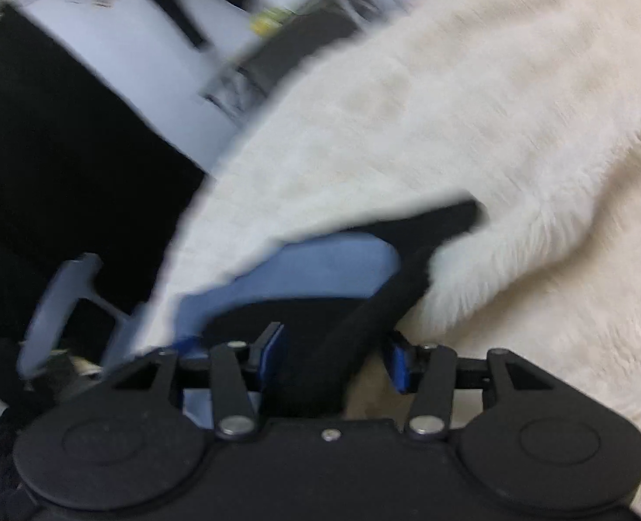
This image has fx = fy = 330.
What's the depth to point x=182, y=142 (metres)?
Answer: 1.89
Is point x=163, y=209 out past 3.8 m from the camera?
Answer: no
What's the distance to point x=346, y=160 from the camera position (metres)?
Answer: 0.32
